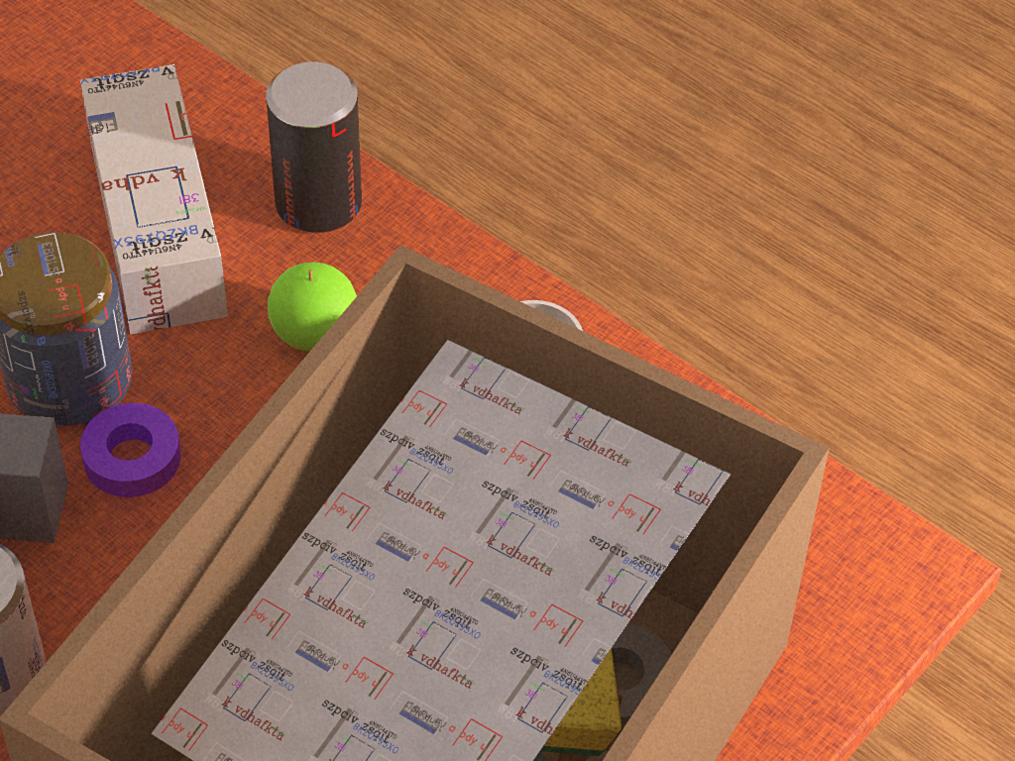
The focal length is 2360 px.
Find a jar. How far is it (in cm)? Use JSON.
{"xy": [61, 329], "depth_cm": 158.2}
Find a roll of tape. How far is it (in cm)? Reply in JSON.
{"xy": [141, 469], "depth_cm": 162.0}
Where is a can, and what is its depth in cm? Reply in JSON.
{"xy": [314, 147], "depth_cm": 170.3}
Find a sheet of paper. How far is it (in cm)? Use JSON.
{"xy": [449, 582], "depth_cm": 135.5}
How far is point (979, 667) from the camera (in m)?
2.442
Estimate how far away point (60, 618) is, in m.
1.567
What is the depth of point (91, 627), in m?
1.306
